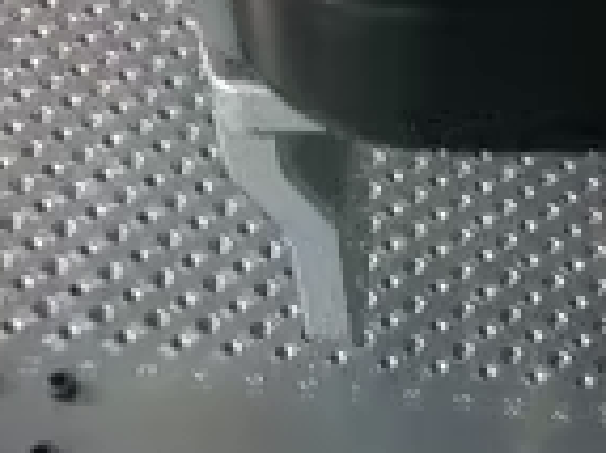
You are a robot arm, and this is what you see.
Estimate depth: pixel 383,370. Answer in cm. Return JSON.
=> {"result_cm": 50.0}
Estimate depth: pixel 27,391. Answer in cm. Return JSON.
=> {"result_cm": 48.0}
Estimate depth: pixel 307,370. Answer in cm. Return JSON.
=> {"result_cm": 49.7}
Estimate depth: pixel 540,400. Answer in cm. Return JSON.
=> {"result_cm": 49.8}
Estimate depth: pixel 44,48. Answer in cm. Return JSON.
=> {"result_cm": 59.5}
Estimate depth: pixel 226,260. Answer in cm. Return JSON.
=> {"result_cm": 52.7}
